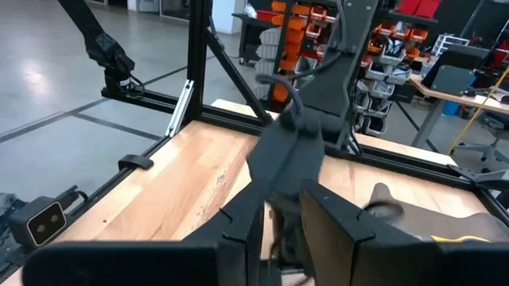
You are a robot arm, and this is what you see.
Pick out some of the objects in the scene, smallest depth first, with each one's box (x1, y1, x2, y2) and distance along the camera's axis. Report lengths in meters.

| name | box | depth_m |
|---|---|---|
| wooden desk | [56, 122, 487, 242] | 0.509 |
| black monitor | [422, 44, 489, 88] | 1.766 |
| orange storage bin | [409, 29, 429, 42] | 1.850 |
| gray storage bin | [379, 45, 406, 66] | 1.902 |
| orange storage bin | [406, 46, 420, 60] | 1.920 |
| gray storage bin | [386, 67, 412, 85] | 1.942 |
| gray storage bin | [365, 60, 391, 80] | 1.982 |
| gray storage bin | [369, 80, 395, 99] | 2.032 |
| gray storage bin | [367, 102, 392, 118] | 2.109 |
| wooden desk | [410, 75, 509, 148] | 2.211 |
| orange storage bin | [272, 15, 306, 30] | 2.255 |
| orange storage bin | [286, 29, 305, 44] | 2.365 |
| orange storage bin | [284, 43, 301, 54] | 2.444 |
| gray storage bin | [256, 44, 278, 60] | 2.637 |

